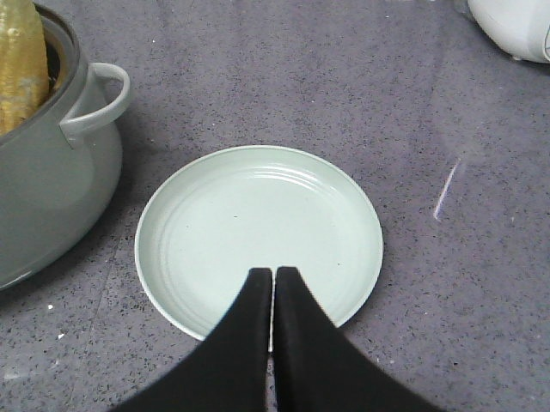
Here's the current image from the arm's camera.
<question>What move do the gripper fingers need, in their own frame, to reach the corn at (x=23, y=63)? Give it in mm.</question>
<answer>Left: 151 millimeters, up: 51 millimeters and forward: 171 millimeters</answer>
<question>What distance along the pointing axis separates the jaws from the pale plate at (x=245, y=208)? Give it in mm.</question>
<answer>254 millimeters</answer>
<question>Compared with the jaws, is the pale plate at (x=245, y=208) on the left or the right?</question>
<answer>Left</answer>
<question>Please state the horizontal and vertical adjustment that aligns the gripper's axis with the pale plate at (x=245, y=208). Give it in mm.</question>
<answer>Left: 25 millimeters and down: 81 millimeters</answer>
